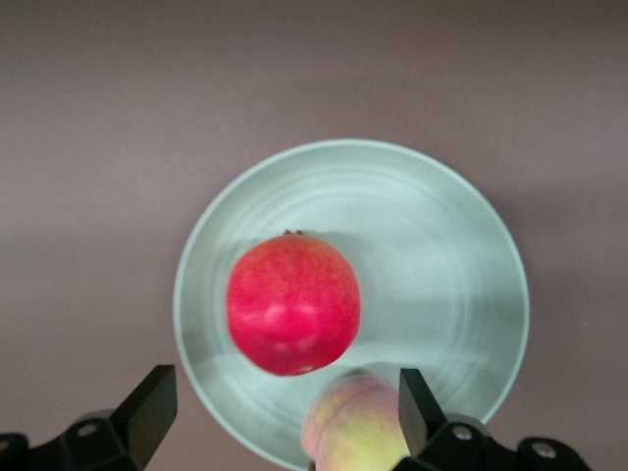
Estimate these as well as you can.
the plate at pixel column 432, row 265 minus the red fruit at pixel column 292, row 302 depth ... 0.06 m
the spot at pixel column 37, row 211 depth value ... 0.28 m
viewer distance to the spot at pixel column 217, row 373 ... 0.27 m
